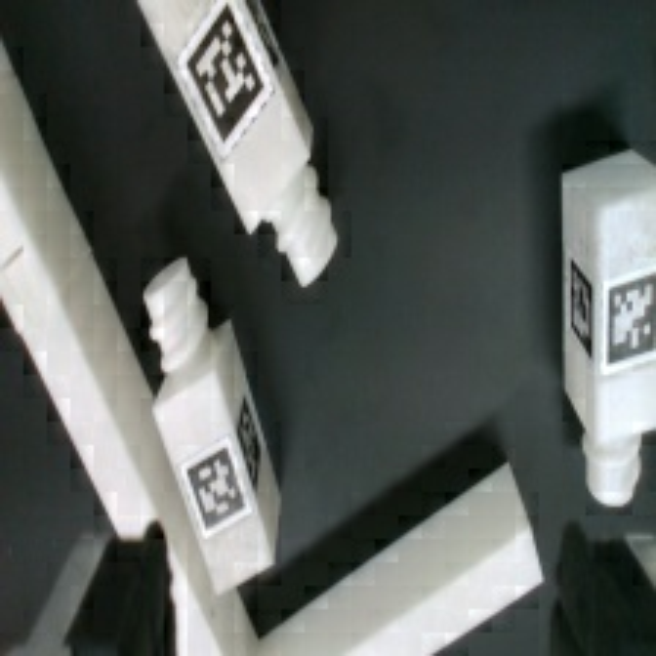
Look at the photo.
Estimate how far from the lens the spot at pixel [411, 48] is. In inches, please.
Looks like 7.6 inches.

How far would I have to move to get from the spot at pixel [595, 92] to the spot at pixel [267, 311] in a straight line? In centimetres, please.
Close to 15.4 centimetres.

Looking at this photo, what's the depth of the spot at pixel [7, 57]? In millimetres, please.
Close to 192 millimetres.

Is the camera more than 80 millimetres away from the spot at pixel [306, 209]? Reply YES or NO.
YES

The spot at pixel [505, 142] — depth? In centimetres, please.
I'd say 20.2 centimetres.

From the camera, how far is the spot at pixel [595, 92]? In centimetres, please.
Close to 19.7 centimetres.

